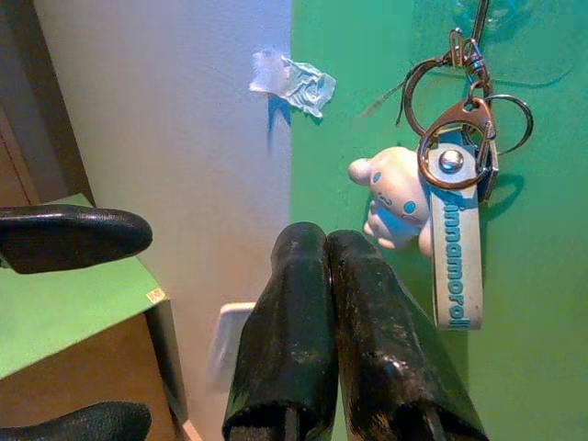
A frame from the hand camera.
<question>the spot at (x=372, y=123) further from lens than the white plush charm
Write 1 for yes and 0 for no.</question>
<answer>1</answer>
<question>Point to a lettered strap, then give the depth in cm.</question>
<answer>(x=454, y=266), 12.8 centimeters</answer>
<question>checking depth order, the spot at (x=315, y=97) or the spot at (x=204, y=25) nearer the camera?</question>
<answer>spot at (x=315, y=97)</answer>
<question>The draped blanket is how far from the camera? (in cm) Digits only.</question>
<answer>Draped blanket not found.</answer>
